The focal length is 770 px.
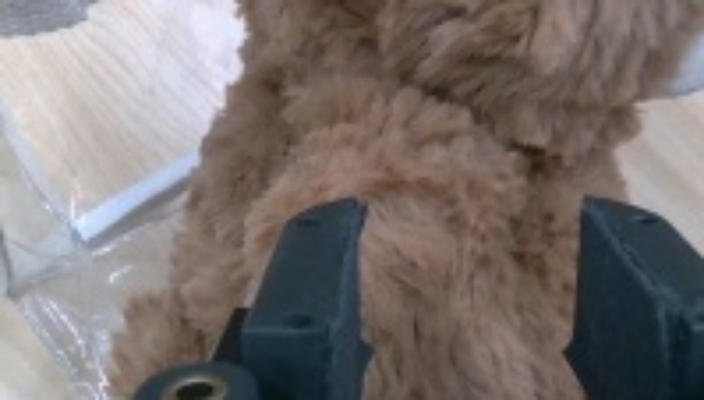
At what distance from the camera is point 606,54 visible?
12.3 cm

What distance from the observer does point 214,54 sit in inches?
13.23

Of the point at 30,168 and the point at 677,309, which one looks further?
the point at 30,168

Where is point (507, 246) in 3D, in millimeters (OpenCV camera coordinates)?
(27, 8, 133)

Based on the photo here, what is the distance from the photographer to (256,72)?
16.2 centimetres

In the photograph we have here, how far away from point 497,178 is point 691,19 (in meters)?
0.04

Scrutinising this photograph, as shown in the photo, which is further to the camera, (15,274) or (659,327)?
(15,274)

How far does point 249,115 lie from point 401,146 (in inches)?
1.96

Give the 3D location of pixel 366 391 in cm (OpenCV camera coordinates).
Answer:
(0.2, 2.7, 11.0)

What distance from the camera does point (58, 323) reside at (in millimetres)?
278

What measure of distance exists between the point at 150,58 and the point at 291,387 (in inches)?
11.17

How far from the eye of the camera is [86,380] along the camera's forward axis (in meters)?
0.27

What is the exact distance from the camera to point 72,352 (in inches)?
10.79

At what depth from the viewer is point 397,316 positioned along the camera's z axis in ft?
0.37

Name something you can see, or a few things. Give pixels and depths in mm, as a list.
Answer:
- label-less brown plush toy (493, 15): 113 mm

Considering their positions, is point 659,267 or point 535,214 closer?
point 659,267

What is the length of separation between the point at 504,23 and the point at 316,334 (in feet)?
0.21

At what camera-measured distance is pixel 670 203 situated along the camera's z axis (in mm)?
325
